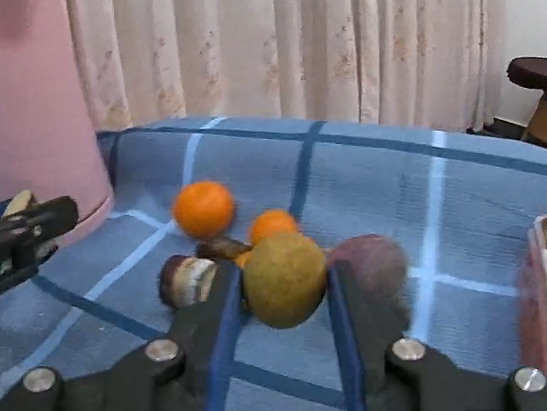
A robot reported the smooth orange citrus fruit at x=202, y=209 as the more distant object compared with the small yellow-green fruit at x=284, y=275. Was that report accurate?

yes

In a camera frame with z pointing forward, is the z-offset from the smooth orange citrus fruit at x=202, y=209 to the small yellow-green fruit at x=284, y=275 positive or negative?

negative

